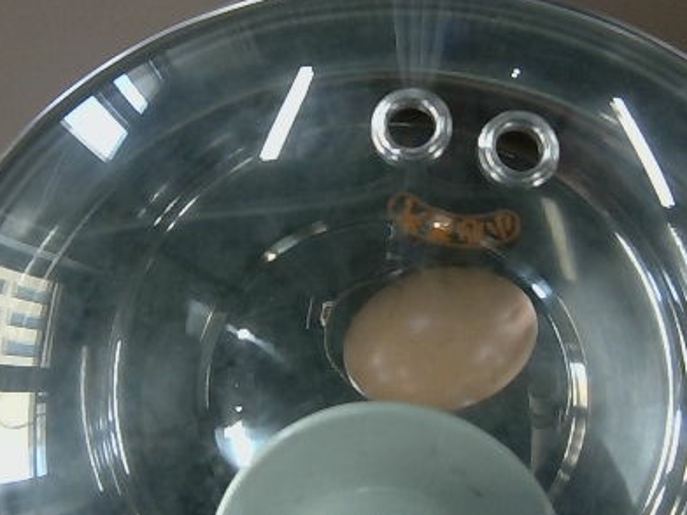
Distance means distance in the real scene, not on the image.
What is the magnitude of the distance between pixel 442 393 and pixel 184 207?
0.324 ft

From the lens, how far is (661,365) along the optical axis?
0.798 feet

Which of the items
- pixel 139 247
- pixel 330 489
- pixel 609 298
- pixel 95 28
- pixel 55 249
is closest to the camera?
pixel 330 489

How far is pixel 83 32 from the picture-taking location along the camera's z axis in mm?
314

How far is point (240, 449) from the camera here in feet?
0.93

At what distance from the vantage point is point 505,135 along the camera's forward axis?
0.22 metres

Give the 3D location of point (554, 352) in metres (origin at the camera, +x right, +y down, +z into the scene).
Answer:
(0.068, 0.031, 0.260)

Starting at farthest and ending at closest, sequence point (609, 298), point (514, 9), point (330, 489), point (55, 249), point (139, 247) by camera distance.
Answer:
point (609, 298) → point (139, 247) → point (55, 249) → point (514, 9) → point (330, 489)

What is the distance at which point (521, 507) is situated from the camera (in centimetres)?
14.7

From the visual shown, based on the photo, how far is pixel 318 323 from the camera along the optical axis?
0.876 ft

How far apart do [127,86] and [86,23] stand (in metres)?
0.15

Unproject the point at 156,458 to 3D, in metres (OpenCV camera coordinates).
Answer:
(-0.061, 0.065, 0.263)

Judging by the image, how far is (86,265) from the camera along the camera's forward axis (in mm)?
212

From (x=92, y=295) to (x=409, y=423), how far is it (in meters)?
0.11

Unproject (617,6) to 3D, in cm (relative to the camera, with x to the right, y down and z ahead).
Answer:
(10.1, -9.3, 29.9)

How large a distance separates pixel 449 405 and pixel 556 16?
0.415 feet

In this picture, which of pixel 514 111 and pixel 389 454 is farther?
pixel 514 111

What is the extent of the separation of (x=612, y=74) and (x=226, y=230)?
0.12 meters

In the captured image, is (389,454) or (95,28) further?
(95,28)

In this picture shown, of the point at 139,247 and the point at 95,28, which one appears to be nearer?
the point at 139,247

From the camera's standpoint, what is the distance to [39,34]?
0.32 m

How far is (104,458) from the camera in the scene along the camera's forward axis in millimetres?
245

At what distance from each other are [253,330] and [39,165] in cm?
10.4
